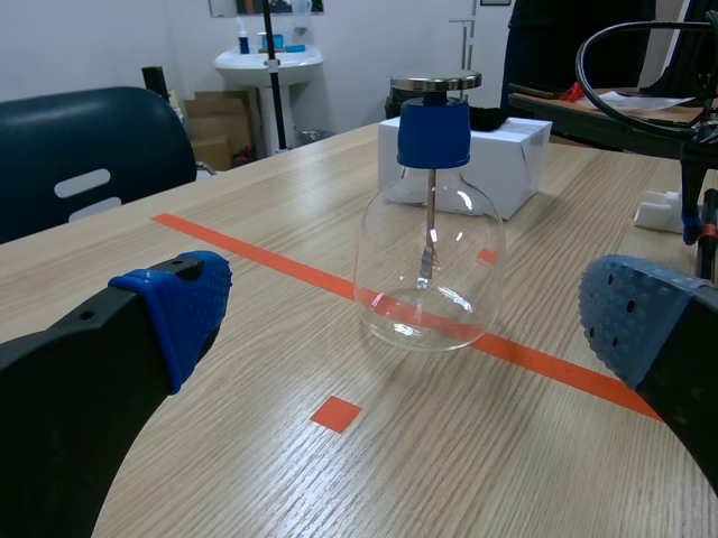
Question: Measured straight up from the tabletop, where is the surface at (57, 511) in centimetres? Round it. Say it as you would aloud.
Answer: twelve centimetres

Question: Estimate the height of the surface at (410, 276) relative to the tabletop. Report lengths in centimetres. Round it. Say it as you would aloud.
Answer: six centimetres

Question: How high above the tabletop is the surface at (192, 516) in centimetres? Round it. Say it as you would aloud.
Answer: zero centimetres

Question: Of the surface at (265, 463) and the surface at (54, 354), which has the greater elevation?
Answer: the surface at (54, 354)

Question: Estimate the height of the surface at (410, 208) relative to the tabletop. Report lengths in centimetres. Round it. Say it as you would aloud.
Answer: nine centimetres

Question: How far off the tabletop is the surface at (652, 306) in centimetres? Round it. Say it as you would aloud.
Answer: thirteen centimetres

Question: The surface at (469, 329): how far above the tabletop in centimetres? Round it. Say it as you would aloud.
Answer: two centimetres

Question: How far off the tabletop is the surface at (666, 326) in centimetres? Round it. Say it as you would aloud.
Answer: thirteen centimetres

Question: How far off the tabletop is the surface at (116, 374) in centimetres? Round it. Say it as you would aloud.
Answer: thirteen centimetres

